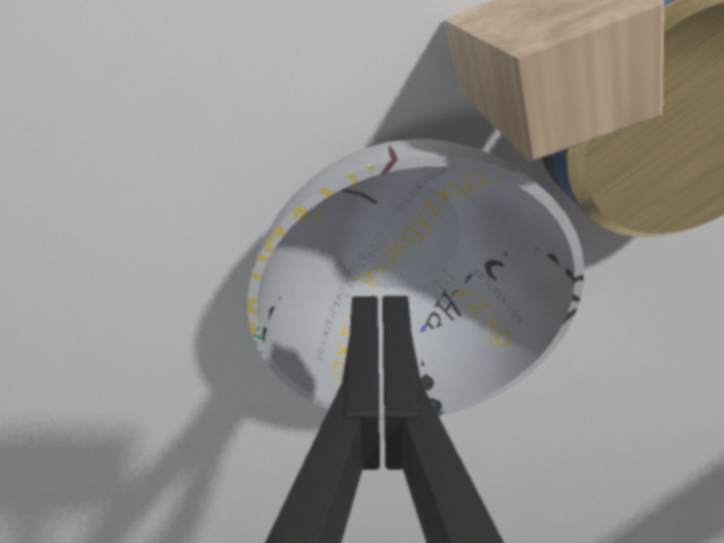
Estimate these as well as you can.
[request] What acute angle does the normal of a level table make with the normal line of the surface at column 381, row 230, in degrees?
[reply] Approximately 0 degrees.
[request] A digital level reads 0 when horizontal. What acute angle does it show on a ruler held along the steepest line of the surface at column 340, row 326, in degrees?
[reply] Approximately 54 degrees.
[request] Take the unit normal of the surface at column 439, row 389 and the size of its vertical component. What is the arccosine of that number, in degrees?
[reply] Approximately 84 degrees.
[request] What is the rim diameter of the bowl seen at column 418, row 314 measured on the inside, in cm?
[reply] Approximately 10.8cm.
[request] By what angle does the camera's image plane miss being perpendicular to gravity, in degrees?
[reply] Approximately 36 degrees.
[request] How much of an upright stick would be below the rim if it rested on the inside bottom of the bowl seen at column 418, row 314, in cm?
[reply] Approximately 4.9cm.
